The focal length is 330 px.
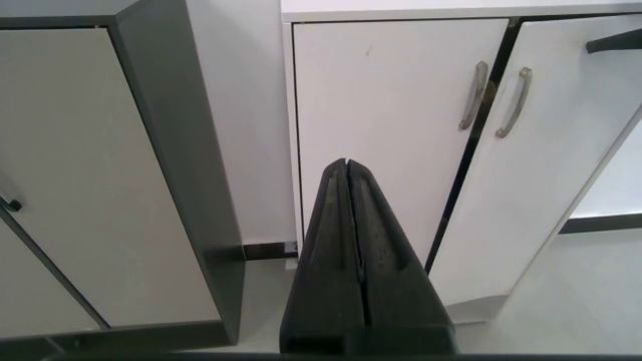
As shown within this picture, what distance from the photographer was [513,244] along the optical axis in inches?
24.91

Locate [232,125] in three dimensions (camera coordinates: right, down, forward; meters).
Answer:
(-0.174, -0.119, 0.654)

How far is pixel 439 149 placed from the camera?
0.485 m

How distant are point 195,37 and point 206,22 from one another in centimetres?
3.3

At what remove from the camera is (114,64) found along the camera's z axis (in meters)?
0.341

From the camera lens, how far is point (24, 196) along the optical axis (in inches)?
17.06

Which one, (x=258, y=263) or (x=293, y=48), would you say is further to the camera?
(x=258, y=263)

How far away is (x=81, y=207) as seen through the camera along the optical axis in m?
0.450

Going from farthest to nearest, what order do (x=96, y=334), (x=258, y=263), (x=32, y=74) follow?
(x=258, y=263) → (x=96, y=334) → (x=32, y=74)

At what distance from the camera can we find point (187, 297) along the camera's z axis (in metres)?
0.597

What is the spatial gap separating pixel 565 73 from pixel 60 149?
0.639m

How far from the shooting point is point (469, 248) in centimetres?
63.2

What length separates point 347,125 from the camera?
449 mm

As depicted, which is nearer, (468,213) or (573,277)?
(468,213)

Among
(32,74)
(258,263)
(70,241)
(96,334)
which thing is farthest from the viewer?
(258,263)

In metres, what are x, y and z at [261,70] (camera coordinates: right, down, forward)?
(-0.104, -0.205, 0.588)

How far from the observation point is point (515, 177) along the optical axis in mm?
529

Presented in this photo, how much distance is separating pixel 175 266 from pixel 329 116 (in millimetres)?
347

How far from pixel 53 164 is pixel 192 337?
452mm

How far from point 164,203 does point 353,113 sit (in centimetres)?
28.4

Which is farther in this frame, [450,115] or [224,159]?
[224,159]

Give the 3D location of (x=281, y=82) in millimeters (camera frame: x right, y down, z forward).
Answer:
(-71, -190, 608)

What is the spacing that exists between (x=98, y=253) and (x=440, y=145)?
54.5 centimetres
